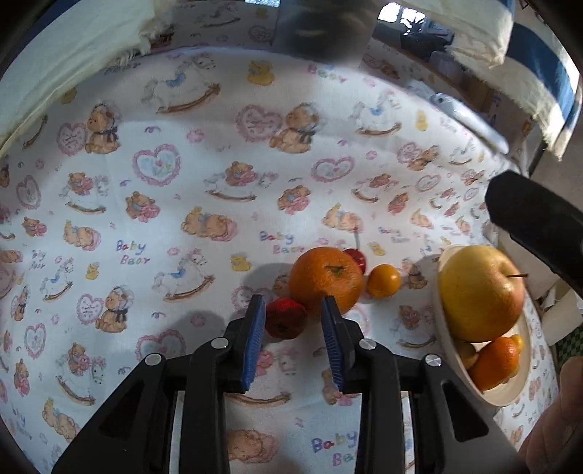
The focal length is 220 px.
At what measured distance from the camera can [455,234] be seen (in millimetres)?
275

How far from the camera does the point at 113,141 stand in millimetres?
100

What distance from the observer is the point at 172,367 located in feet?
0.213

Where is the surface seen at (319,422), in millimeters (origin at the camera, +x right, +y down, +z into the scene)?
(18, 110, 104)

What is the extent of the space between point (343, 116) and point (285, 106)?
0.041 meters

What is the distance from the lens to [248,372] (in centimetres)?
6.9

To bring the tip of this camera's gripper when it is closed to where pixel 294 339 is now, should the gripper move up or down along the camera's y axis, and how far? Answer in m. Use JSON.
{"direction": "down", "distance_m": 0.030}

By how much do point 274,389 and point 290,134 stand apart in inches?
6.39

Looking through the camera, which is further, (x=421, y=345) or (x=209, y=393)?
(x=421, y=345)

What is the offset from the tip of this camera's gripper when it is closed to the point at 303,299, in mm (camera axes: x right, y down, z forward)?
(9, 1, 8)

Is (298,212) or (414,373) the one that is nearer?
(414,373)

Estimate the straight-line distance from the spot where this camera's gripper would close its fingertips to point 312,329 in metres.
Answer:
0.035

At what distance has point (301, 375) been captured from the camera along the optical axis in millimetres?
124

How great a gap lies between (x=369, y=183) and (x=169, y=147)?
175mm

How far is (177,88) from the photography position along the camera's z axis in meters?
0.093

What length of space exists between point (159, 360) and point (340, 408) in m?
0.113

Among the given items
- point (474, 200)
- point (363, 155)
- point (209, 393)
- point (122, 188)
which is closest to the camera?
point (209, 393)

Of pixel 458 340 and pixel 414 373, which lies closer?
pixel 414 373

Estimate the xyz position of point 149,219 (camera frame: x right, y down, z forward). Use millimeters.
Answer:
(-119, -20, 162)

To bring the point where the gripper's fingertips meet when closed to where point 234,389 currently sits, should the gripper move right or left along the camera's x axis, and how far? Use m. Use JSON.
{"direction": "left", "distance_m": 0.019}

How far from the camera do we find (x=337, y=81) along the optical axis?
116mm

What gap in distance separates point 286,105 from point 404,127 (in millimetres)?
96

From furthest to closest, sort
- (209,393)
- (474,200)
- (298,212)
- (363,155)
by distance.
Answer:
1. (474,200)
2. (298,212)
3. (363,155)
4. (209,393)

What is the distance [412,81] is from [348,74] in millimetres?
184

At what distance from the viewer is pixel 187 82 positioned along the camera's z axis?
9.2 cm

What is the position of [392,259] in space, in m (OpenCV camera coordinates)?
(0.103, 0.016, 0.210)

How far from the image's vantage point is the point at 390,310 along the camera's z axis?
16.9cm
